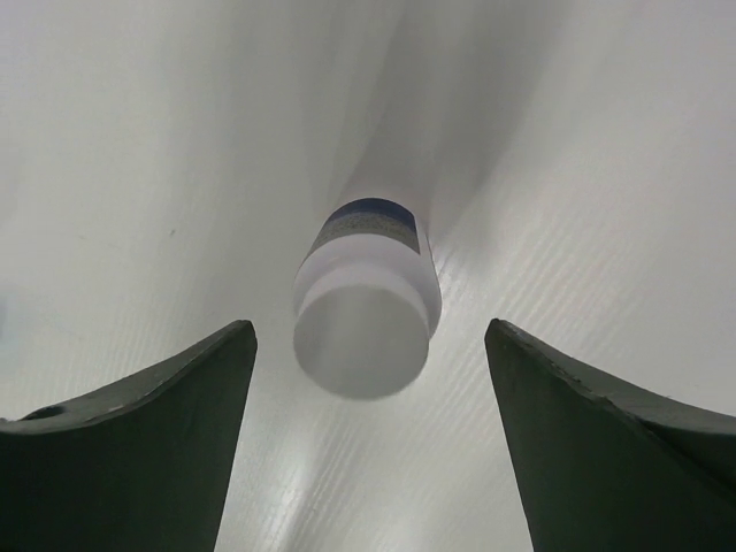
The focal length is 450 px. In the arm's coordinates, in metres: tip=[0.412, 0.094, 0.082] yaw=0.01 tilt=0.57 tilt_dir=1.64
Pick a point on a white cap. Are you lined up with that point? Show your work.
White cap: pixel (361, 332)
Going straight down, the gripper lands at: (369, 329)
Error right in the image ~ -0.001 m
Error up in the image ~ 0.010 m
Image right, in the arm's axes = (cos(yaw), sin(yaw)) = (cos(0.01), sin(0.01)) = (1.000, 0.010)
Image up, in the arm's axes = (-sin(yaw), cos(yaw)) = (-0.010, 1.000)
Move = error right * image right + error up * image up = -0.001 * (1.000, 0.010) + 0.010 * (-0.010, 1.000) = (-0.001, 0.010) m
Goal = tip + move = (0.412, 0.094) + (-0.001, 0.010) = (0.411, 0.104) m
Distance to move = sqrt((-0.001)**2 + 0.010**2) = 0.010 m
Lined up (within 0.02 m)? 0.010 < 0.02, so yes
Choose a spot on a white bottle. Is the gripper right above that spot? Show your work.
White bottle: pixel (366, 286)
Going straight down, the gripper lands at: (369, 329)
Error right in the image ~ 0.000 m
Error up in the image ~ 0.023 m
Image right, in the arm's axes = (cos(yaw), sin(yaw)) = (cos(0.01), sin(0.01)) = (1.000, 0.010)
Image up, in the arm's axes = (-sin(yaw), cos(yaw)) = (-0.010, 1.000)
Move = error right * image right + error up * image up = 0.000 * (1.000, 0.010) + 0.023 * (-0.010, 1.000) = (0.000, 0.023) m
Goal = tip + move = (0.412, 0.094) + (0.000, 0.023) = (0.412, 0.117) m
Distance to move = sqrt(0.000**2 + 0.023**2) = 0.023 m
Lined up (within 0.02 m)? 0.023 >= 0.02, so no
